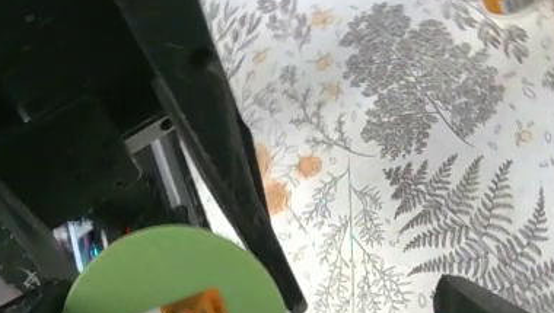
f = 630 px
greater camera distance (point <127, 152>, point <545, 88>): point <545, 88>
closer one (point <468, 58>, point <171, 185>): point <468, 58>
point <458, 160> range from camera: 44.3cm
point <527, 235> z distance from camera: 39.9cm
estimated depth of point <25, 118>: 18.7cm
